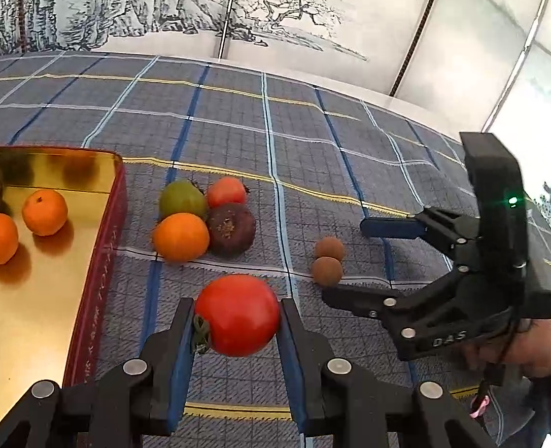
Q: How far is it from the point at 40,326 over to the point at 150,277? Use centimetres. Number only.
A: 9.0
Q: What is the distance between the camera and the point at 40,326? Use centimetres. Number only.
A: 15.8
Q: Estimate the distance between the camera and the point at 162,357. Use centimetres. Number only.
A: 7.7
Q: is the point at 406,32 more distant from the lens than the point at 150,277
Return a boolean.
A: true
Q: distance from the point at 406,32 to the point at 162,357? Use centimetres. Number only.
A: 90.9
